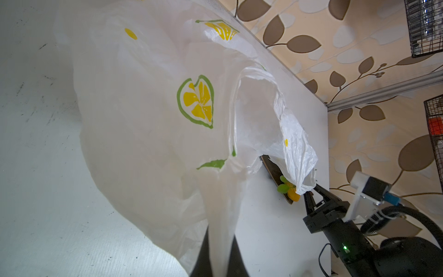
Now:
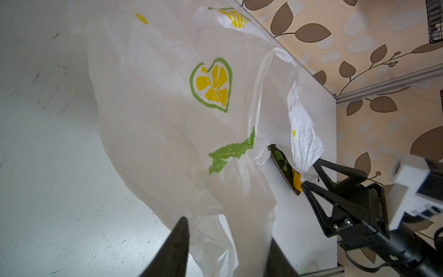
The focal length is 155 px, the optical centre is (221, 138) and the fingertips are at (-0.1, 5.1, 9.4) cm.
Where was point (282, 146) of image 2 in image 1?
[274, 157]
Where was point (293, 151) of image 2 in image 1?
[287, 161]
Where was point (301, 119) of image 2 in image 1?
[293, 128]
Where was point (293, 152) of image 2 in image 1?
[286, 163]
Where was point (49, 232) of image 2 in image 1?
[28, 252]
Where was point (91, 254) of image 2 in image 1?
[74, 273]
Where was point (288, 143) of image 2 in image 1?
[280, 153]
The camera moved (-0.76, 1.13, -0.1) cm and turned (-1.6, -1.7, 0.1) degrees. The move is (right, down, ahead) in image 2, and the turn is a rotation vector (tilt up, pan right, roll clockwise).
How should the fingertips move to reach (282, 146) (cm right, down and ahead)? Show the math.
Same point in image 1: (274, 157)
Lens distortion: small
Without the rotation = (274, 157) rotated by (1.6, 1.7, -0.1) degrees = (279, 153)
Parallax in y = 153 − 146 = 7 px, too small to triangulate
Depth ≈ 25.6 cm
Right of the camera = (x − centre x) × depth / focal length = (282 − 221) × 25.6 / 155 = 10.1 cm
Down from the camera = (y − centre y) × depth / focal length = (146 − 138) × 25.6 / 155 = 1.3 cm
Offset = (right, down, depth) − fingertips = (10.1, 1.3, 25.6) − (-0.1, 5.1, 9.4) = (10.2, -3.8, 16.2) cm
Between the fingers? no
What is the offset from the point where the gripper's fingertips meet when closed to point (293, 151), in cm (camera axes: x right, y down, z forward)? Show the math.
Same point in image 1: (287, 161)
Lens distortion: small
Without the rotation = (287, 161) rotated by (1.6, 1.7, -0.1) degrees = (292, 157)
Parallax in y = 157 − 151 = 6 px, too small to triangulate
Depth ≈ 24.0 cm
Right of the camera ≈ 11.3 cm
Down from the camera ≈ 1.8 cm
Offset = (right, down, depth) − fingertips = (11.3, 1.8, 24.0) − (-0.1, 5.1, 9.4) = (11.4, -3.3, 14.6) cm
Between the fingers? no
